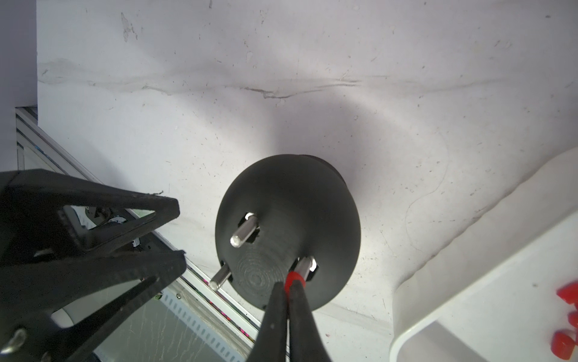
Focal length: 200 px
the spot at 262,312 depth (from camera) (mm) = 297
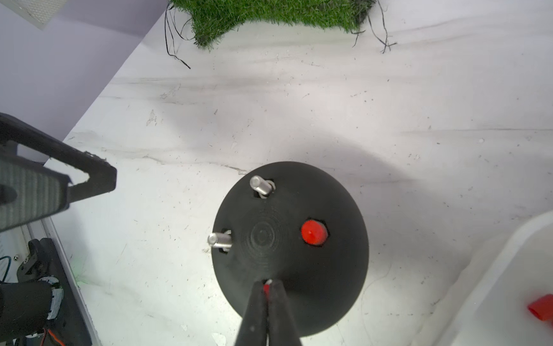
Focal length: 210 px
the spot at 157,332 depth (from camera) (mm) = 245
